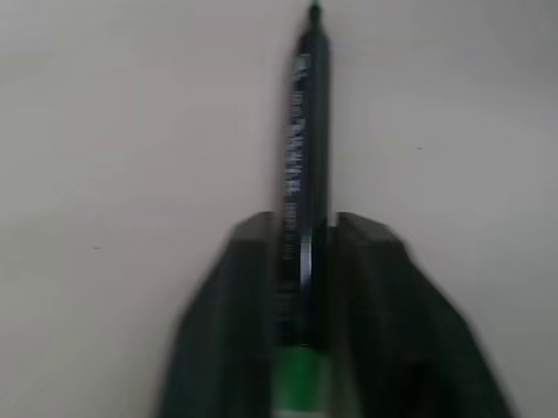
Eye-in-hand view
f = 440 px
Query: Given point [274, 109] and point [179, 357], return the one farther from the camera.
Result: point [274, 109]
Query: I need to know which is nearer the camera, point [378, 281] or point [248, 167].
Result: point [378, 281]
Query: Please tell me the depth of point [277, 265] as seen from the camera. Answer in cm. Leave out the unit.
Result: 9.3
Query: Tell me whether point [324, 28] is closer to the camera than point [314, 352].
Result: nope
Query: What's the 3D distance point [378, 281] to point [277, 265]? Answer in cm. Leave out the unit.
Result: 2.8
